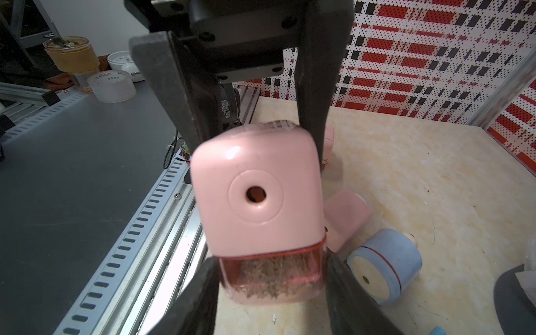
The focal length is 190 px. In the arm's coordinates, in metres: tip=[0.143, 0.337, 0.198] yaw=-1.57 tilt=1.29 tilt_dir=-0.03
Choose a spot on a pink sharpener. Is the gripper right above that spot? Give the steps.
Pink sharpener: pixel (255, 169)
Going straight down, the gripper lands at: (271, 271)
Error right in the picture ≈ -0.012 m
Error up in the picture ≈ 0.019 m
Picture right, in the arm's axes = (cos(yaw), sin(yaw)) = (cos(-1.57), sin(-1.57)) = (0.001, -1.000)
Picture up, in the arm's axes = (-sin(yaw), cos(yaw)) = (1.000, 0.001)
Move = error right × picture right + error up × picture up = -0.012 × (0.001, -1.000) + 0.019 × (1.000, 0.001) = (0.019, 0.012) m
Target = tip + move = (0.143, 0.337) + (0.019, 0.012) = (0.162, 0.349) m
Length of the move = √(0.019² + 0.012²) = 0.022 m
Lined up (within 0.02 m)? 0.022 ≥ 0.02, so no
